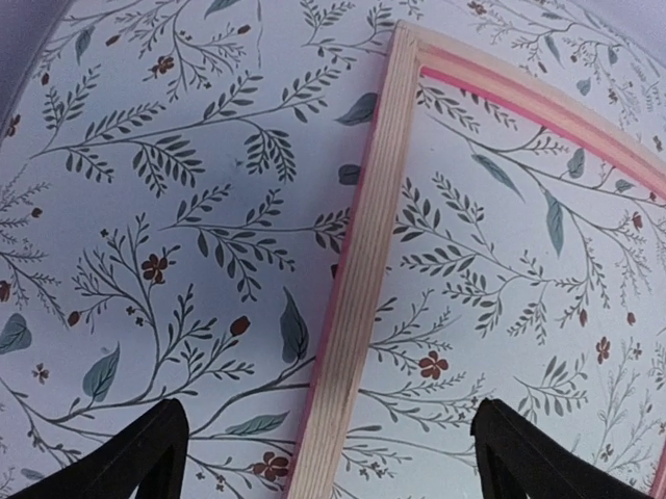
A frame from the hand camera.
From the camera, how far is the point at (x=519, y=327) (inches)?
The camera is 6.6 in from the point at (x=519, y=327).
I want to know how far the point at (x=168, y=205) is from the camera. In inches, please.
I'd estimate 6.1 in.
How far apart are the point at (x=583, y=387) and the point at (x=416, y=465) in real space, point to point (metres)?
roughly 0.117 m
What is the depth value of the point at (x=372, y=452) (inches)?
5.8 in, roughly.
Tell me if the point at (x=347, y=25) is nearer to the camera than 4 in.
Nope
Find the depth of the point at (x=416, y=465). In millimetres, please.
Roughly 149 mm from the viewpoint.
